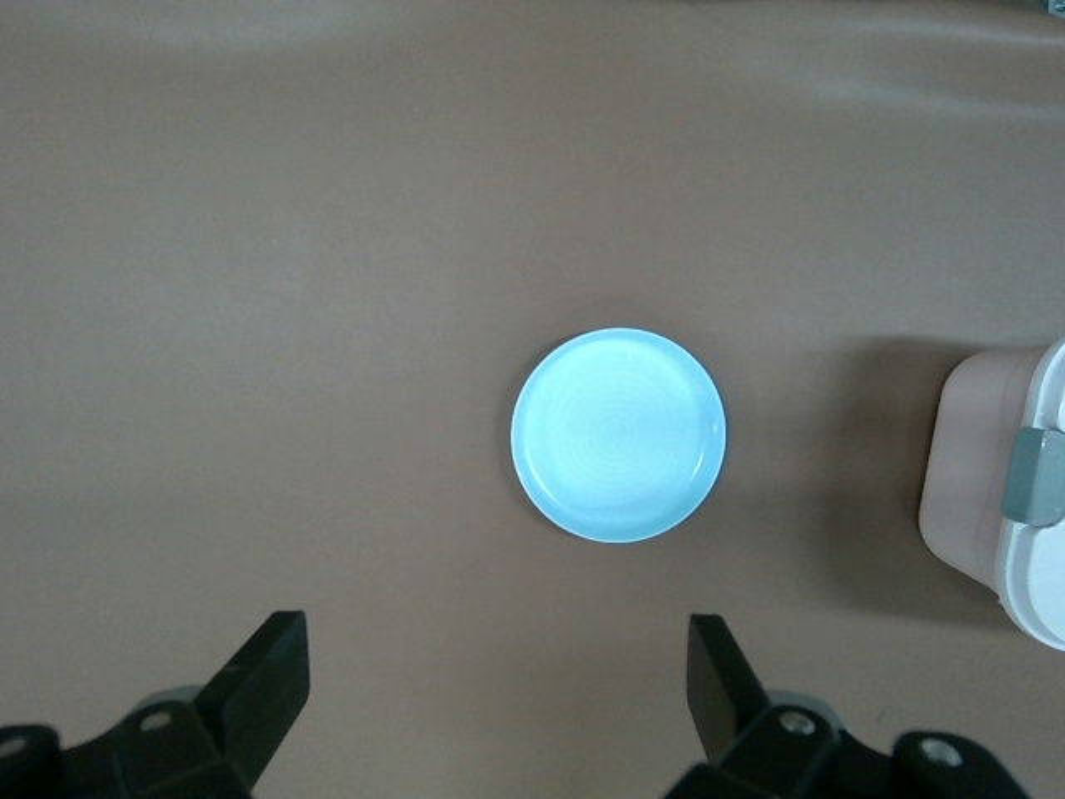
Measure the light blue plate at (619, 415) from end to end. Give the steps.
Physical size ≈ 18.6 cm
Edge pixels: (618, 328), (618, 541)
Size in the image = 541 − 328 = 213 px
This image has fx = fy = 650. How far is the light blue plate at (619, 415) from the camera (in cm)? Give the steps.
Depth = focal length × physical size / size in the image = 650 × 18.6 / 213 = 56.8 cm
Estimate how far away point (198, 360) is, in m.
0.555
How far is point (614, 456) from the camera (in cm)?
57.2
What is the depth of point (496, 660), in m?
0.585
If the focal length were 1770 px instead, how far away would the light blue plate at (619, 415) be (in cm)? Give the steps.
Depth = focal length × physical size / size in the image = 1770 × 18.6 / 213 = 154.6 cm
